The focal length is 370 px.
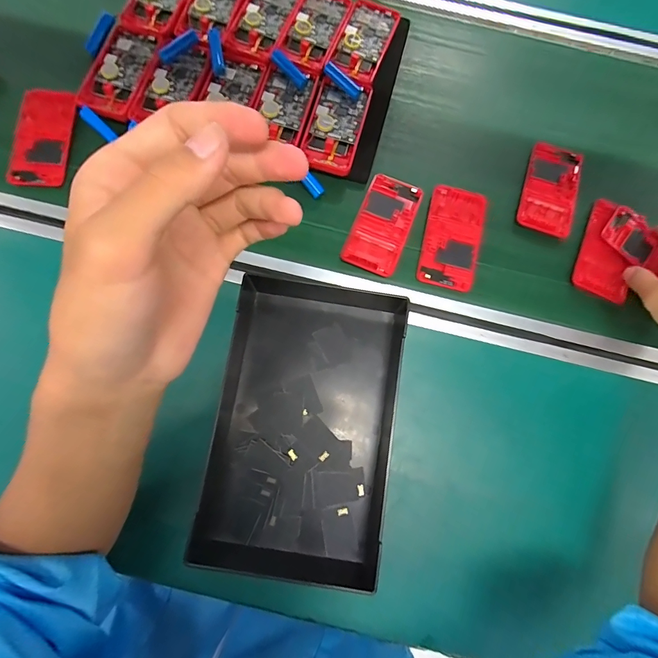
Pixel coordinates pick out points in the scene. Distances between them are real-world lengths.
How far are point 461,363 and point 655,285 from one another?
20.1 centimetres

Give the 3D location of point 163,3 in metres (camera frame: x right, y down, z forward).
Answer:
(-0.209, -0.412, 0.469)

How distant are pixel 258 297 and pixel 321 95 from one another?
0.260 metres

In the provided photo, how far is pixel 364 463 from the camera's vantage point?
366 millimetres

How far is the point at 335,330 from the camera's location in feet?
1.283

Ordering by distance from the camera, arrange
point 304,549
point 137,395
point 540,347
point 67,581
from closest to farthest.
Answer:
point 137,395 < point 67,581 < point 304,549 < point 540,347

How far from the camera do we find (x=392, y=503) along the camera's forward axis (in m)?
0.370

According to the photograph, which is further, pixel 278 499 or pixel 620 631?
pixel 278 499

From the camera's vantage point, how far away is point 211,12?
46.5 centimetres

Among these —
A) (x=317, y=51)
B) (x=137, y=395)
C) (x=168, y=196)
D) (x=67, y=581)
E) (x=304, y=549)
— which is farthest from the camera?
(x=317, y=51)

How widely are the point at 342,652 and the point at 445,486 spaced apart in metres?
0.201

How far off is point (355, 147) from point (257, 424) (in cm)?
32.9

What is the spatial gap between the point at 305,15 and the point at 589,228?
0.439 m

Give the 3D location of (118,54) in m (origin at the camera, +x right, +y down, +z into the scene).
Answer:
(-0.256, -0.335, 0.451)

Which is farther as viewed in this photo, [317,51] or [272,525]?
[317,51]

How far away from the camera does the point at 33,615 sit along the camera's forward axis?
0.748ft

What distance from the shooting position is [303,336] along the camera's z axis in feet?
1.274

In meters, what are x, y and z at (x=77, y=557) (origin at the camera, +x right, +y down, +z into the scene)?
(-0.173, 0.158, 0.255)

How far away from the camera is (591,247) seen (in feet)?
1.411

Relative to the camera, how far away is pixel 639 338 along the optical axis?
1.320ft

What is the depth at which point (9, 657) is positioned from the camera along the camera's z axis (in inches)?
8.35

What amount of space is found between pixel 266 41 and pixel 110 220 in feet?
1.505

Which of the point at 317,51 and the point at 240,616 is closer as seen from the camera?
the point at 240,616
